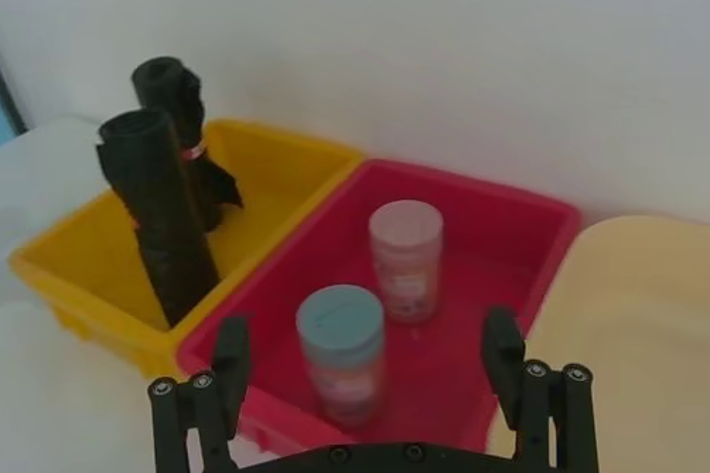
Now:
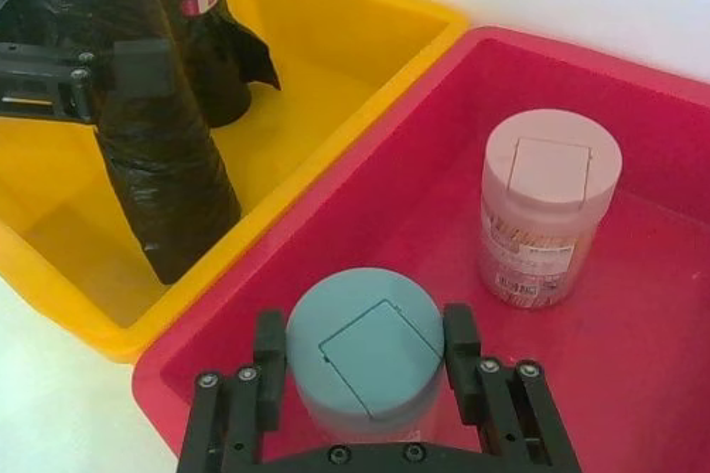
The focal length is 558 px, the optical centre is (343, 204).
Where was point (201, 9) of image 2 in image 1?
[194, 155]
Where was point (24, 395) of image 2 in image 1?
[76, 413]
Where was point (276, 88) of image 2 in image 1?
[239, 207]
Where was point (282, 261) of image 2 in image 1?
[256, 294]
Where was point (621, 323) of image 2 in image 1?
[467, 328]
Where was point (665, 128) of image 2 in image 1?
[480, 210]
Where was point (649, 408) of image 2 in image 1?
[482, 371]
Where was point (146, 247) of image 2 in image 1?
[162, 305]
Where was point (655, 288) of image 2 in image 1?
[487, 306]
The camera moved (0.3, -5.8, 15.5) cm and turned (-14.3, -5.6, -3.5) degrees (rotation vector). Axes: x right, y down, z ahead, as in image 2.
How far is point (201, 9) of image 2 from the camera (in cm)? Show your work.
In image 1: (194, 155)
Lens distortion: small
Corrected for the turn = (194, 155) rotated by (14.3, 5.6, 3.5) degrees = (252, 3)
Shift in x = 252 - 201 = 51 px
Pixels from centre = 252 - 343 = -91 px
Depth = (focal length * move right - pixels from centre * move ahead) / shift = (558 * 0.3 - (-91) * 15.5) / 51 = (167.4 - (-1410.5)) / 51 = 1577.9 / 51 = 30.9 cm
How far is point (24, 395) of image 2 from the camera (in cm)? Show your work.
In image 1: (76, 413)
Lens distortion: small
Corrected for the turn = (76, 413) rotated by (14.3, 5.6, 3.5) degrees = (146, 247)
Shift in y = 247 - 395 = -148 px
Pixels from centre = 247 - 204 = 43 px
Depth = (focal length * move down - pixels from centre * move ahead) / shift = (558 * (-5.8) - 43 * 15.5) / (-148) = (-3236.4 - 666.5) / (-148) = -3902.9 / (-148) = 26.4 cm
